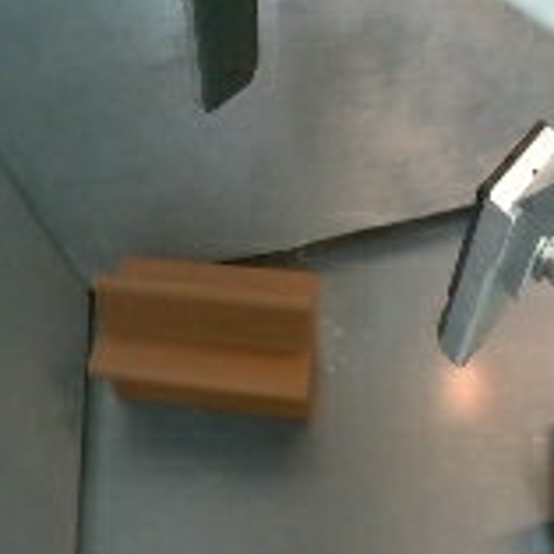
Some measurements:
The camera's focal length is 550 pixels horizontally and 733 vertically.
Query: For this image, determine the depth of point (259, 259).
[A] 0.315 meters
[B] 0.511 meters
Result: A
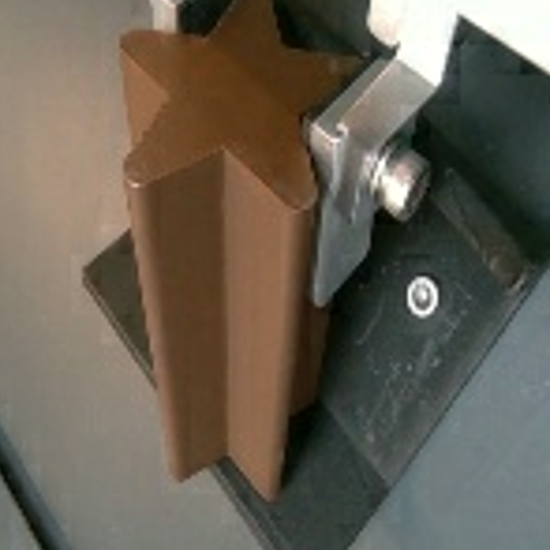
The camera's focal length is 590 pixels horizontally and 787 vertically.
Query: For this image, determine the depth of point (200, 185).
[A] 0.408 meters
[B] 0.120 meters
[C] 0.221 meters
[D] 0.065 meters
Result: B
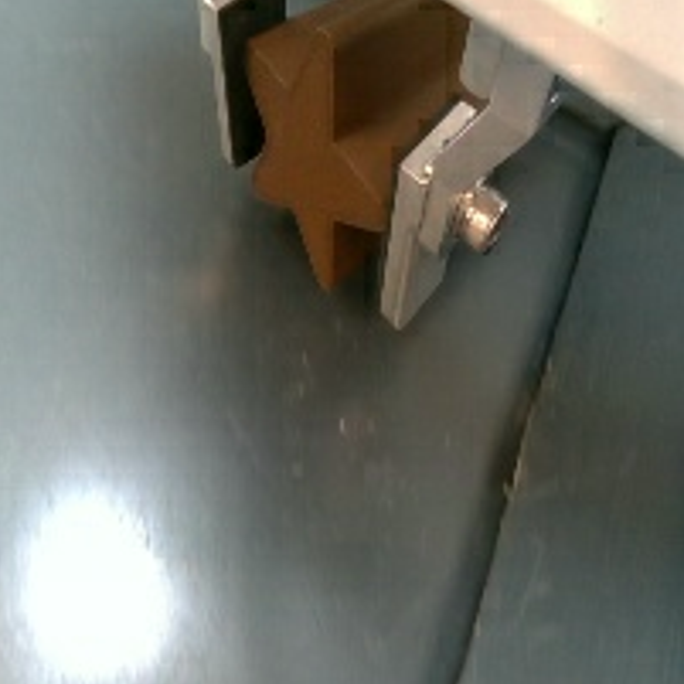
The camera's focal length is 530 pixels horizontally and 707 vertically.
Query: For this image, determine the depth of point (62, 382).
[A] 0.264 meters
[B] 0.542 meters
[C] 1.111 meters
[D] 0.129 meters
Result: D
